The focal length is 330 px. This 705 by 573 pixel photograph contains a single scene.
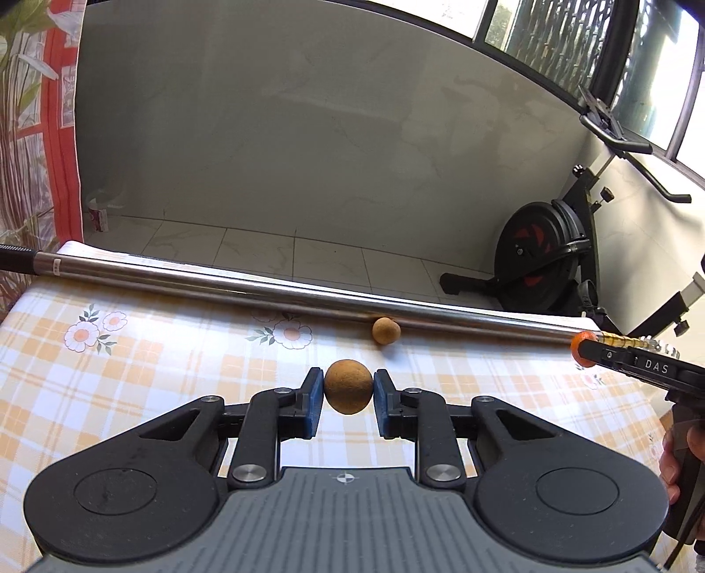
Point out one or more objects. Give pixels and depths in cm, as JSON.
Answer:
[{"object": "tangerine", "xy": [580, 339], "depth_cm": 24.6}, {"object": "long metal pole", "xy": [265, 287], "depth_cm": 32.0}, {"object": "checked tablecloth", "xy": [154, 362], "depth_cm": 24.5}, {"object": "small round brown fruit", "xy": [348, 387], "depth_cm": 12.8}, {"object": "exercise bike", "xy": [542, 256], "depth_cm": 108.1}]

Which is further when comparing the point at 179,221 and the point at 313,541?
the point at 179,221

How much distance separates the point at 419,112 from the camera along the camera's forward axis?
107.7cm

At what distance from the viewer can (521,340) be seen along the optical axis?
40.4cm

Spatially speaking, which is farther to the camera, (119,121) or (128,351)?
(119,121)

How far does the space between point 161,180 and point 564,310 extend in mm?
1614

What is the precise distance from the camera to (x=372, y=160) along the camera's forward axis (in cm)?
119.2

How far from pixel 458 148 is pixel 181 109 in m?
1.085

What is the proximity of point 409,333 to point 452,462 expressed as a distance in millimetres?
300

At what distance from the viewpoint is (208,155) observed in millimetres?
1097

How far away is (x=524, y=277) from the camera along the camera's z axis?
1.171 meters

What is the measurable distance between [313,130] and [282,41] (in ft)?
1.204

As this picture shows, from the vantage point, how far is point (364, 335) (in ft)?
1.119

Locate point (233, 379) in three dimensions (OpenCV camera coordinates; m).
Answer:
(-0.094, 0.068, 0.258)

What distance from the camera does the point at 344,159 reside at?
3.877ft

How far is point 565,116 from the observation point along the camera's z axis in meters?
1.067

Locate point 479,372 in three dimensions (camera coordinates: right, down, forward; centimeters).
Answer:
(14.8, 8.3, 34.0)

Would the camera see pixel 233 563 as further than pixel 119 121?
No
